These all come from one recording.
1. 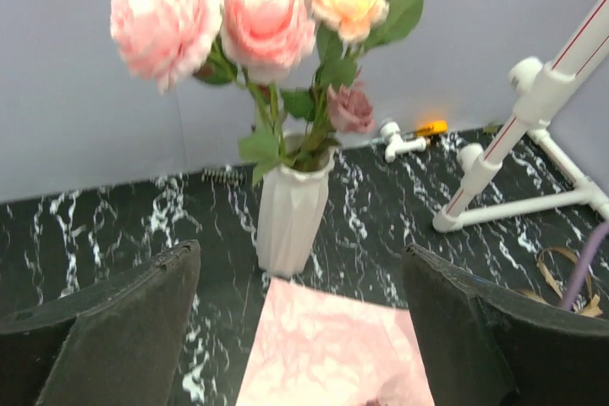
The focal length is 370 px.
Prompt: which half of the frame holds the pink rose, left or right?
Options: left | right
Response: left

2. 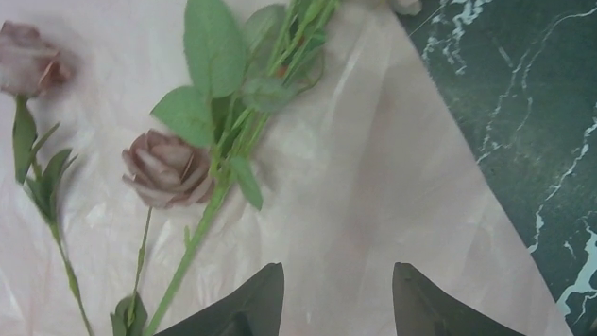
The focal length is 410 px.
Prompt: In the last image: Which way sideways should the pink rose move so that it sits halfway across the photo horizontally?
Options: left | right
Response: right

